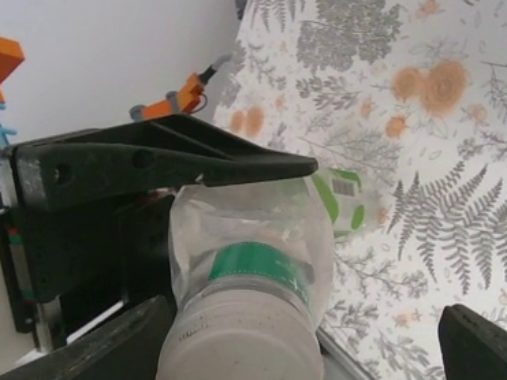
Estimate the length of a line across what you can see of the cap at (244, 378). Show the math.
True size ≈ 3.7 cm
Opposite edges: (157, 378), (323, 378)
Apparent size = 323 − 157 = 166 px
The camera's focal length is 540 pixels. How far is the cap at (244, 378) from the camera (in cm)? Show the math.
Distance = focal length × true size ÷ apparent size = 540 × 3.7 ÷ 166 = 12.0 cm
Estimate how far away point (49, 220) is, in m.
0.208
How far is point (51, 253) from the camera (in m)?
0.211
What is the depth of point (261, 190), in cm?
23.8
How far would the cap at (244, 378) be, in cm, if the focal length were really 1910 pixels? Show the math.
Distance = focal length × true size ÷ apparent size = 1910 × 3.7 ÷ 166 = 42.6 cm
